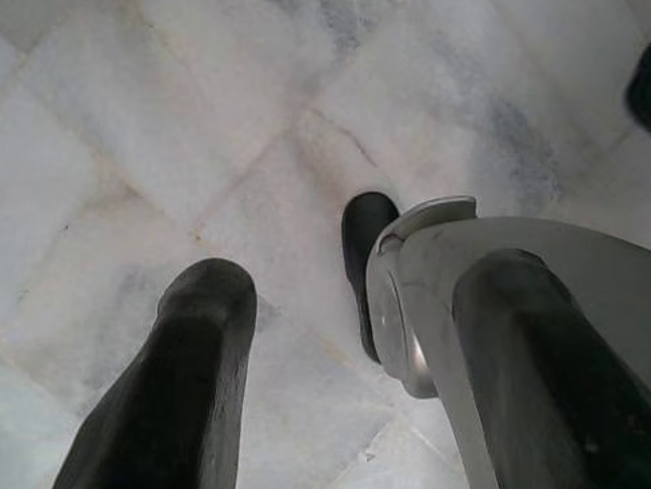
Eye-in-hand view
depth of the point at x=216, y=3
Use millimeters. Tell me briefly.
The camera is separated from the point at x=216, y=3 by 564 millimeters.

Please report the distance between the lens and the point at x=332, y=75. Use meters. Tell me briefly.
From the viewpoint of this photo, the point at x=332, y=75 is 0.570 meters away.

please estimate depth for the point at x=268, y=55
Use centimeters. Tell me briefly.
The distance from the camera to the point at x=268, y=55 is 56.8 centimeters.

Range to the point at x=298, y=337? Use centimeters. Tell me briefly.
The camera is separated from the point at x=298, y=337 by 58.5 centimeters.

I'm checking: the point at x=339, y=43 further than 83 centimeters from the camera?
No.

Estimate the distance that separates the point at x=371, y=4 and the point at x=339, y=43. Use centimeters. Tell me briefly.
Measured in 3D, the distance from the point at x=371, y=4 to the point at x=339, y=43 is 5.3 centimeters.

